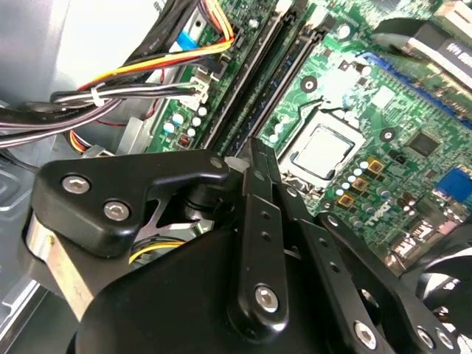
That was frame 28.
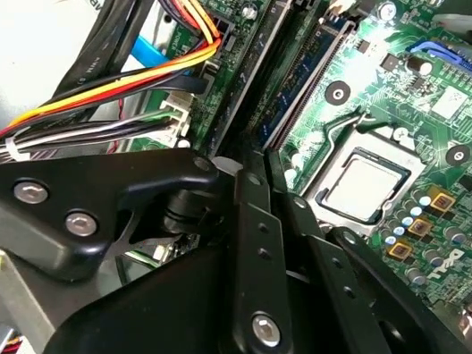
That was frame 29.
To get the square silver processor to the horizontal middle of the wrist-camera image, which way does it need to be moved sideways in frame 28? left
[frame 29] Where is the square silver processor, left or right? right
